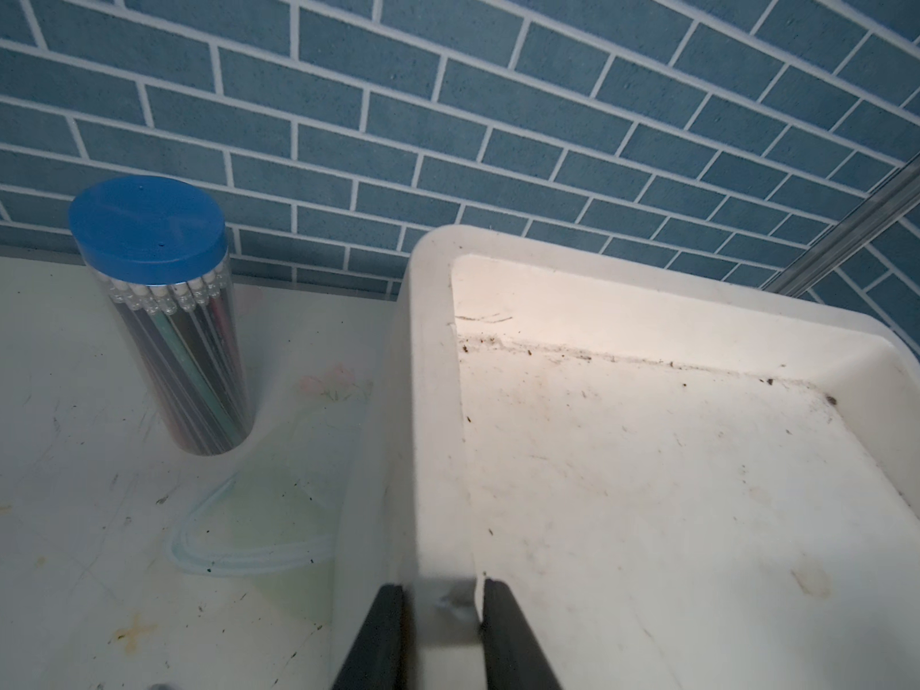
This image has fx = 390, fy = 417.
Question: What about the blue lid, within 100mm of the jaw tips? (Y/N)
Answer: N.

